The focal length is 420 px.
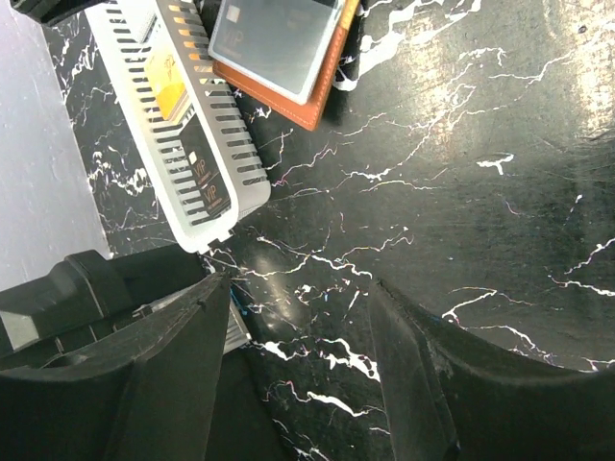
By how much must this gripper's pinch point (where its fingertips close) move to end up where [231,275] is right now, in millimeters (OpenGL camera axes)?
(-66, -22, -231)

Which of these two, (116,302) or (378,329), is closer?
(378,329)

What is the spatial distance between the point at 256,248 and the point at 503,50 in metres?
0.225

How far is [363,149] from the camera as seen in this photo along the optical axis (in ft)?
0.784

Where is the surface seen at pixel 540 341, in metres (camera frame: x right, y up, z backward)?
(0.109, -0.052, -0.194)

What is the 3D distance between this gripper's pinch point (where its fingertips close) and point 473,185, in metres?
0.105

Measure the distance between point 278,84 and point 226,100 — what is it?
0.213 ft

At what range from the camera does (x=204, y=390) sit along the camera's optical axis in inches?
4.46

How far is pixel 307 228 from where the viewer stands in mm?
290

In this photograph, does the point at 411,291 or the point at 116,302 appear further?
the point at 116,302

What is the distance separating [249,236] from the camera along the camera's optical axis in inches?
13.50

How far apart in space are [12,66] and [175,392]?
2.103 ft

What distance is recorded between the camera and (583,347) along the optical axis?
0.182 metres

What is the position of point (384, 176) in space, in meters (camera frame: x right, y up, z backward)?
(0.043, 0.030, -0.233)

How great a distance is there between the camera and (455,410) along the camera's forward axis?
6.5 cm

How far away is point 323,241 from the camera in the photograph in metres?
0.282

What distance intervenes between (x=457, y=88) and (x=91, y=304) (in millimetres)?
297

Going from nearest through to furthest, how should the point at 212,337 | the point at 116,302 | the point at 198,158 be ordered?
the point at 212,337
the point at 116,302
the point at 198,158

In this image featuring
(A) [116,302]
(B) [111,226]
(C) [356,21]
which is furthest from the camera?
(B) [111,226]

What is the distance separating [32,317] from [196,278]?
0.462ft

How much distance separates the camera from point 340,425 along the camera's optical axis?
32.1cm

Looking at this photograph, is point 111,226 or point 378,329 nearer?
point 378,329

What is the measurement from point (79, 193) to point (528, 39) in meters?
0.595

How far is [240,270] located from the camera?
14.42 inches

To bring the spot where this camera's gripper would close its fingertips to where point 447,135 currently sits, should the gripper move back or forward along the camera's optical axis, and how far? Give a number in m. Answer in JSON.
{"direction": "forward", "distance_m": 0.052}

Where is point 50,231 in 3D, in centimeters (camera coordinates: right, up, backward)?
(-35.2, -0.2, -56.1)

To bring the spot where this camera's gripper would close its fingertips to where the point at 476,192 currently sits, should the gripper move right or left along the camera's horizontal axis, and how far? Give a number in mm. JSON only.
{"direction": "right", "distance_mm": 84}
